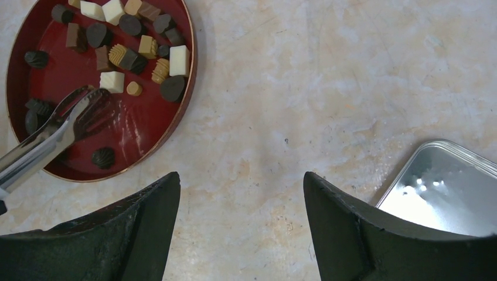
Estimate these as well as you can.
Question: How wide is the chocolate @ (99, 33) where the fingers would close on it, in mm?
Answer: 34 millimeters

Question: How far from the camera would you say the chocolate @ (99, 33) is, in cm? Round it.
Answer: Its depth is about 34 centimeters.

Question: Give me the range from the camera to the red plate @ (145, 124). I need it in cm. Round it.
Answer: Roughly 33 centimeters.

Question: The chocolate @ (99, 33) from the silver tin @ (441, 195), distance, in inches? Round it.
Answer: 17 inches or so.

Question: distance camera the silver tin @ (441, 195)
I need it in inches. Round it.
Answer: Somewhere near 9 inches.

